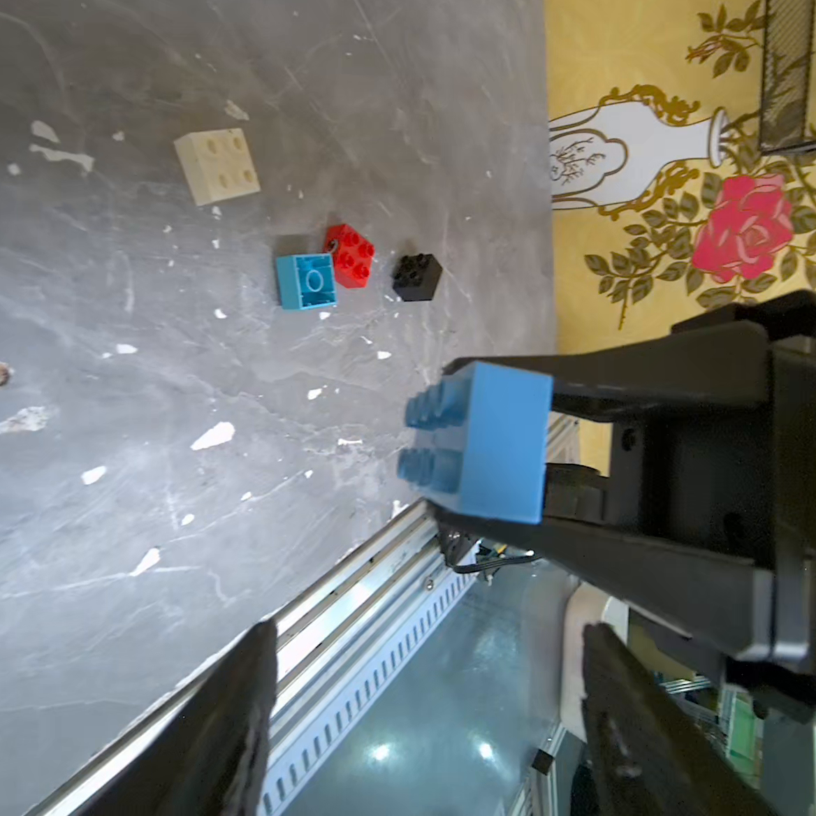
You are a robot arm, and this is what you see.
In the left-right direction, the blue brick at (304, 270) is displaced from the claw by 0.077 m left.
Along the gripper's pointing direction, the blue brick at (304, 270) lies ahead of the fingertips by 0.242 m.
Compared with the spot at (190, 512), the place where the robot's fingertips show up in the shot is lower.
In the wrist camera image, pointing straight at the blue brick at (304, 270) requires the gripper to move up.
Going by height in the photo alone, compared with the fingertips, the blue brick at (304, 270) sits higher.
